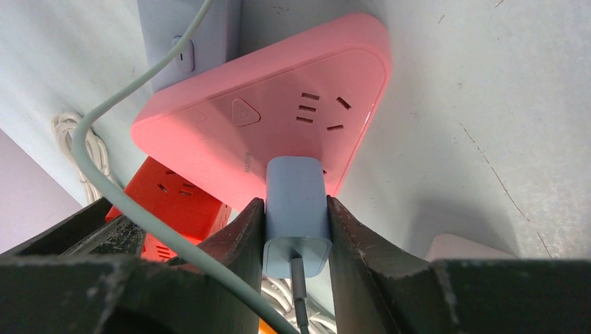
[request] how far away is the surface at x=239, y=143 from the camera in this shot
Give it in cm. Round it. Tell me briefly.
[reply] Looks like 15 cm.
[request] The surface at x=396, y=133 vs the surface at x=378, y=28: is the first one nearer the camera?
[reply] No.
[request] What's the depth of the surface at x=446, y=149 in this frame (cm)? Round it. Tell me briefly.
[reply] 15 cm, roughly.
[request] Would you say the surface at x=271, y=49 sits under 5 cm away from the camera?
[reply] No.
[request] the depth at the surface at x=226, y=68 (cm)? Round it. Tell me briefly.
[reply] 14 cm, roughly.
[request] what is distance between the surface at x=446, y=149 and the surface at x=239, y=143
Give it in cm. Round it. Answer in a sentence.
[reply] They're about 10 cm apart.
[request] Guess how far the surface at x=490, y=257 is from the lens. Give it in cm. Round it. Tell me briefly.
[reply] 17 cm.
